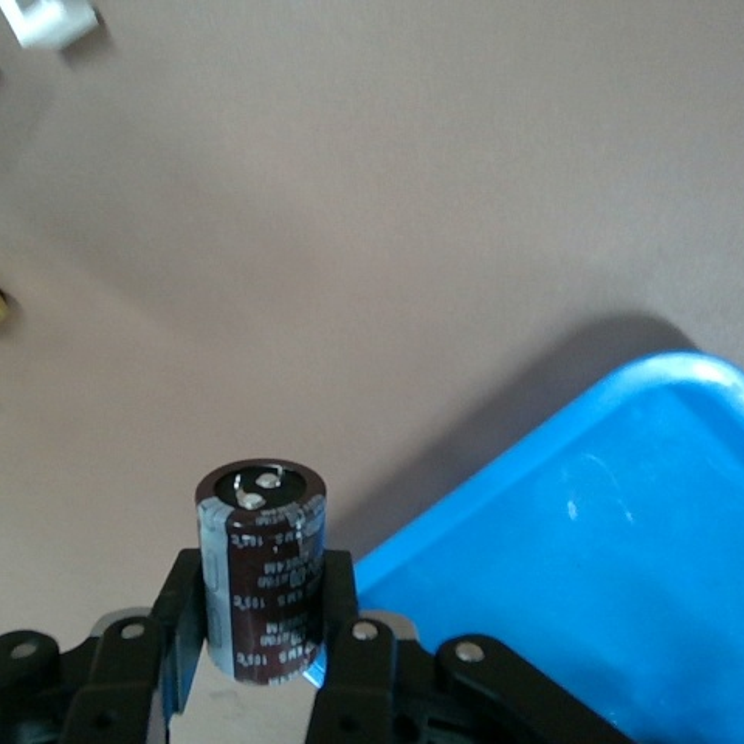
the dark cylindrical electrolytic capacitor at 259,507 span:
0.052m
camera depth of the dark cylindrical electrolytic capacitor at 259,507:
0.132m
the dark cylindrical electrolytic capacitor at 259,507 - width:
0.027m
